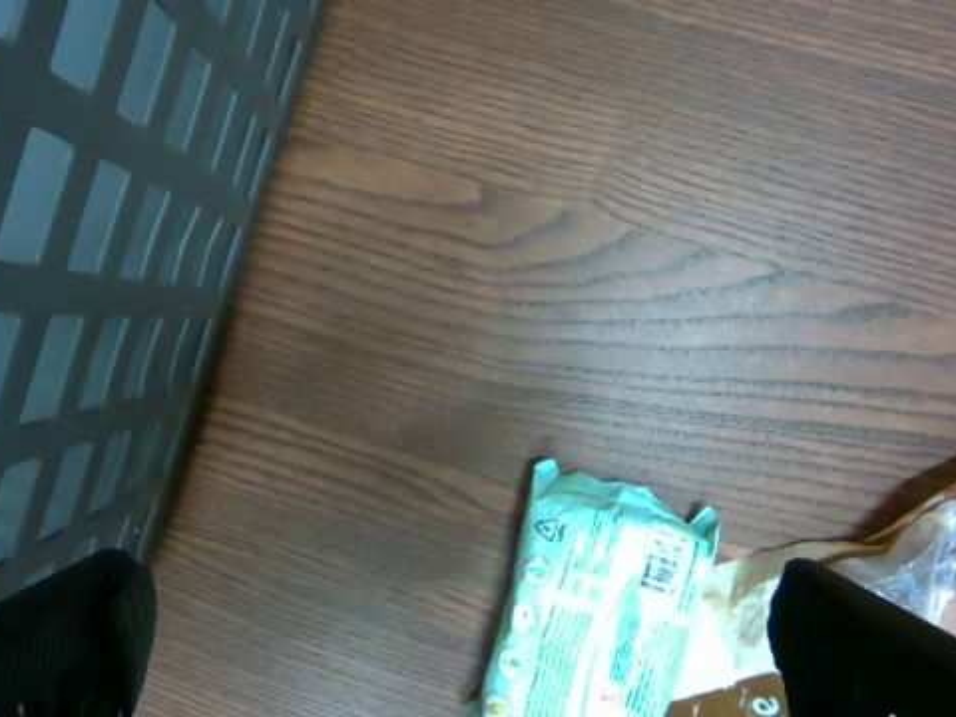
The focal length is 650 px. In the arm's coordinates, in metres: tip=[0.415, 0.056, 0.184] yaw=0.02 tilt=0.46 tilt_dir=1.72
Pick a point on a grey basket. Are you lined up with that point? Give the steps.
Grey basket: pixel (48, 132)
Going straight down, the gripper lands at: (477, 437)
Gap right in the picture ~ -0.078 m
Gap up in the picture ~ 0.076 m
Picture right, in the arm's axes = (cos(yaw), sin(yaw)) = (cos(0.02), sin(0.02)) = (1.000, 0.020)
Picture up, in the arm's axes = (-sin(yaw), cos(yaw)) = (-0.020, 1.000)
Move = gap right * picture right + gap up * picture up = -0.078 * (1.000, 0.020) + 0.076 * (-0.020, 1.000) = (-0.080, 0.074) m
Goal = tip + move = (0.415, 0.056) + (-0.080, 0.074) = (0.335, 0.130) m
Distance to move = sqrt((-0.080)**2 + 0.074**2) = 0.109 m
Lined up (within 0.02 m)? 0.109 >= 0.02, so no
